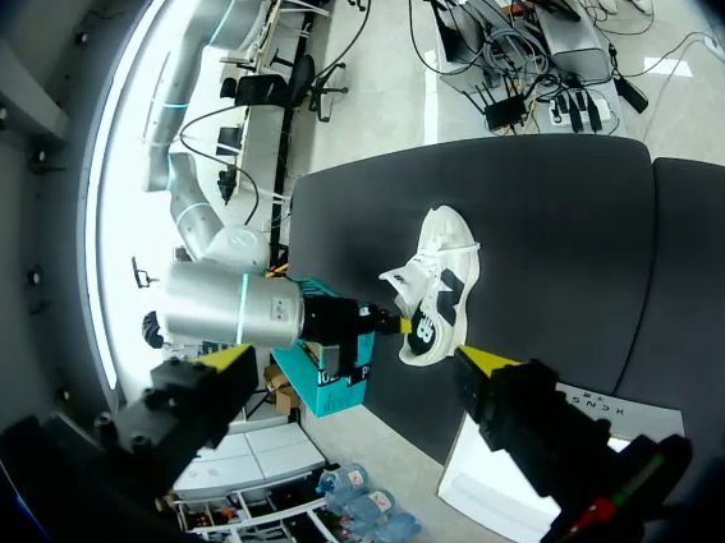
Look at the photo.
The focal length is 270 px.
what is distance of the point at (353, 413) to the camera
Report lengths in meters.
Close to 2.178m.
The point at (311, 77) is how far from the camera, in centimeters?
Its depth is about 189.3cm.
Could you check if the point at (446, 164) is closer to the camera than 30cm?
no
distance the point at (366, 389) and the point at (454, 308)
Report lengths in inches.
Estimated: 16.7in.
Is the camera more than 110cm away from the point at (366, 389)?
no
